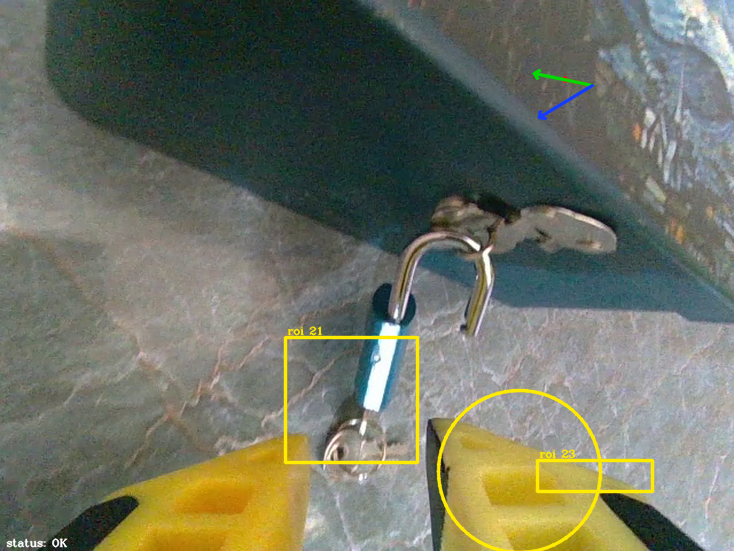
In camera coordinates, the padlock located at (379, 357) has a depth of 0.112 m.
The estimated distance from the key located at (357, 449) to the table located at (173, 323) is 0.064 m.
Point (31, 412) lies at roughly 0.086 m from the camera.
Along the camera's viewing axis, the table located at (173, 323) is 0.102 m out.
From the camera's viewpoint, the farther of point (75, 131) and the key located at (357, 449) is the key located at (357, 449).
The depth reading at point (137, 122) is 0.088 m.
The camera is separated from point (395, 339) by 0.110 m.
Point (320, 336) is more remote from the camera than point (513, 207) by 0.044 m.
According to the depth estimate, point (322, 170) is 0.088 m from the camera.
